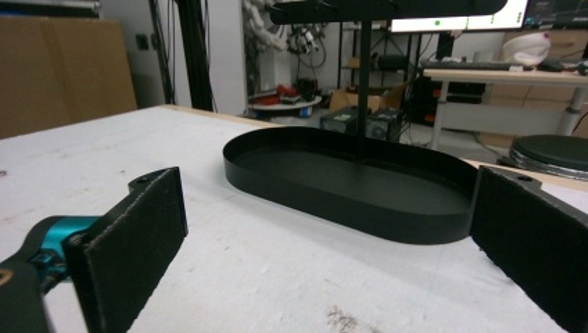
1. How far is point (x=194, y=254) from where the picture was taken? A rough figure will do.
Approx. 24 cm.
2. Judge whether point (x=370, y=222) lies more than 30 cm away from the camera. True or false?
False.
3. Point to any tray.
(x=347, y=178)
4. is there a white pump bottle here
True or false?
False.
